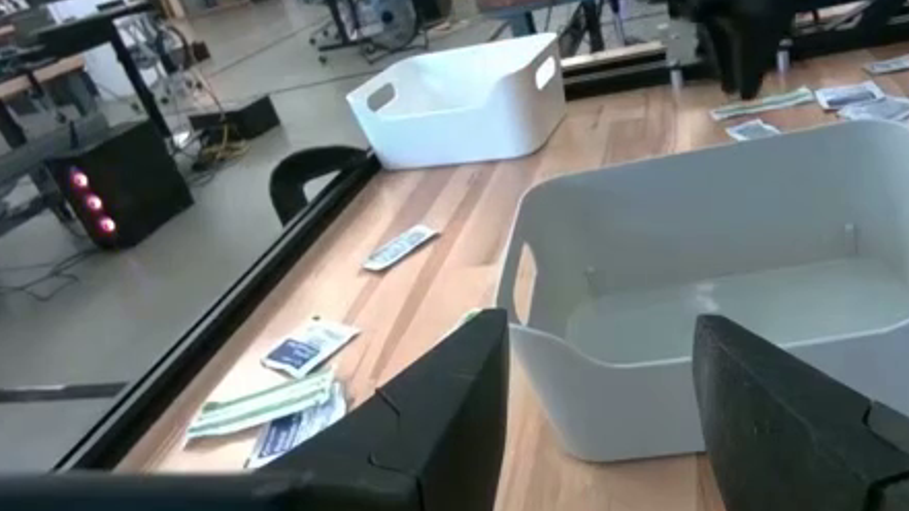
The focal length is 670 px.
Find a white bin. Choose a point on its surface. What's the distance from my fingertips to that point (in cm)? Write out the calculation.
Where the fingertips would meet: at (615, 351), depth ≈ 11.0 cm
White bin: at (491, 118), depth ≈ 62.0 cm
Forward = object depth - fingertip depth = 62.0 - 11.0 = 51.0 cm
Right of the fingertips ≈ -6.8 cm
Down from the fingertips ≈ -12.7 cm
Straight-line distance = sqrt(forward^2 + right^2 + down^2) = sqrt(51.0^2 + (-6.8)^2 + (-12.7)^2) = 53.0 cm
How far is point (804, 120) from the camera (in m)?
0.557
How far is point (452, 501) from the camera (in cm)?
6.5
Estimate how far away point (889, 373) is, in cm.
24.6
